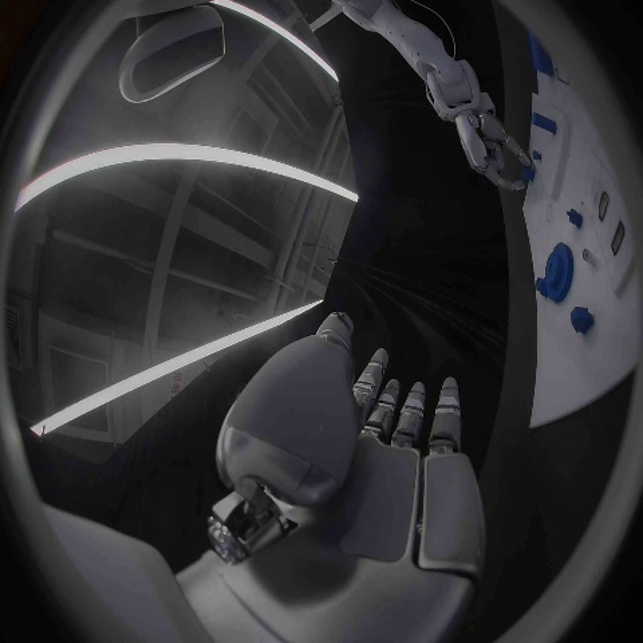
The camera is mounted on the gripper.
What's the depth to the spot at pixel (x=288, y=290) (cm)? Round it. 259
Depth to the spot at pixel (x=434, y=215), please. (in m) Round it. 1.07
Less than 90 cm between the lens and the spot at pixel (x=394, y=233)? No
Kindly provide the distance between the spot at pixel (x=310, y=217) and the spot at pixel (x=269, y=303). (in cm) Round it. 121
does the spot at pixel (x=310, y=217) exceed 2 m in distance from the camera Yes
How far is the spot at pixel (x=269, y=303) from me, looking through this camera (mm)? 2496
